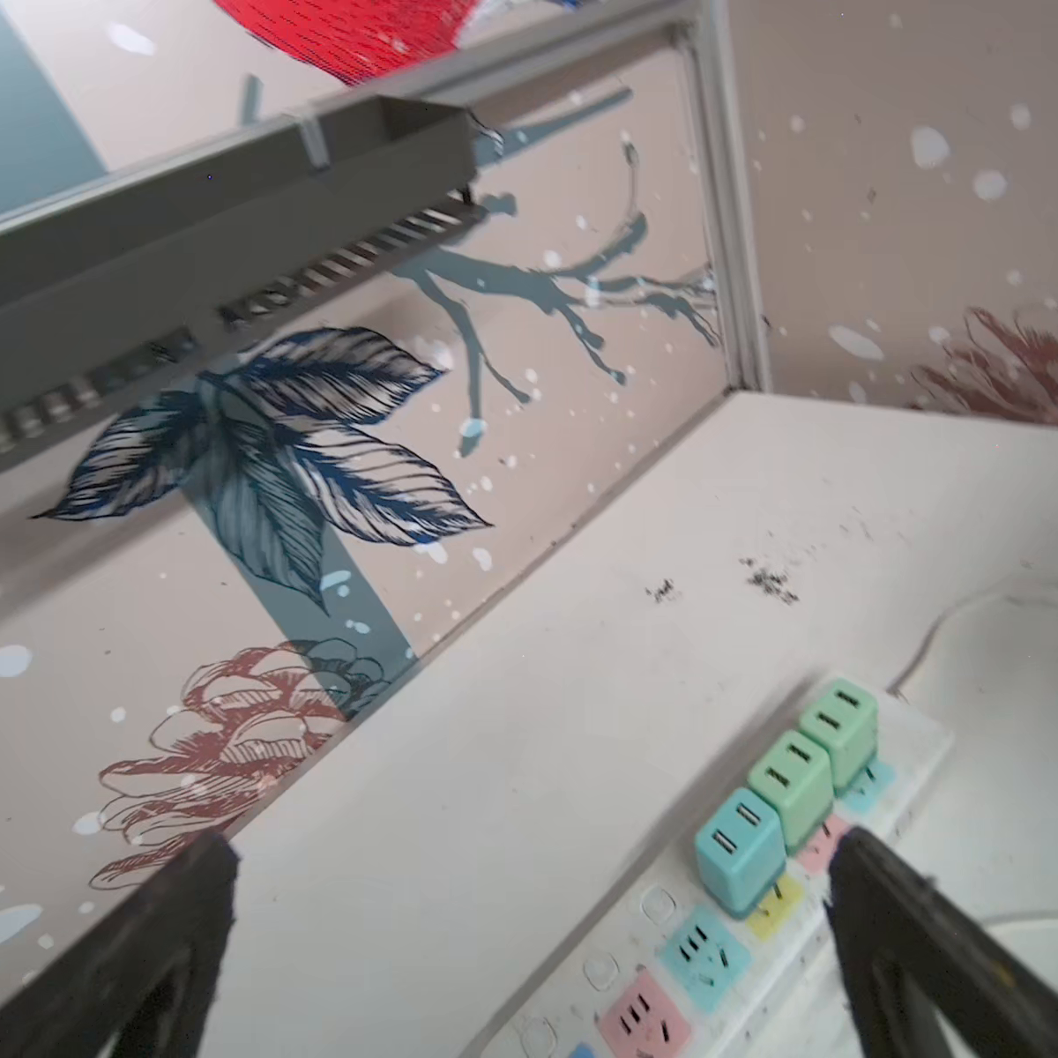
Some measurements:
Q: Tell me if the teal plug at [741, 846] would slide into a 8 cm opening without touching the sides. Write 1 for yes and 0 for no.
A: 1
